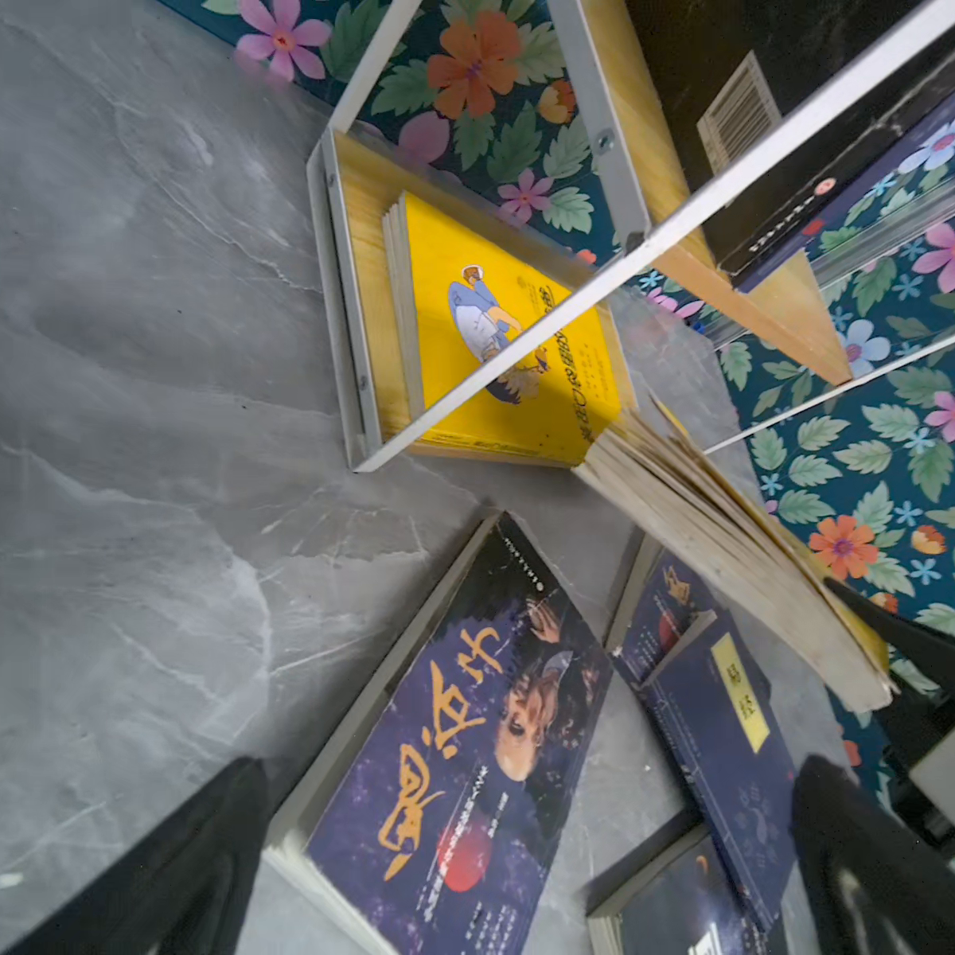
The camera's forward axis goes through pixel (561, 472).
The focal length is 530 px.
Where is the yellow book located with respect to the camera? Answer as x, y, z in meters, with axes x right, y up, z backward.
(-0.041, 0.115, -0.346)
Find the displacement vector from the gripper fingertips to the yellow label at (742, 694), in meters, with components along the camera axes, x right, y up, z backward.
(0.184, -0.123, -0.376)
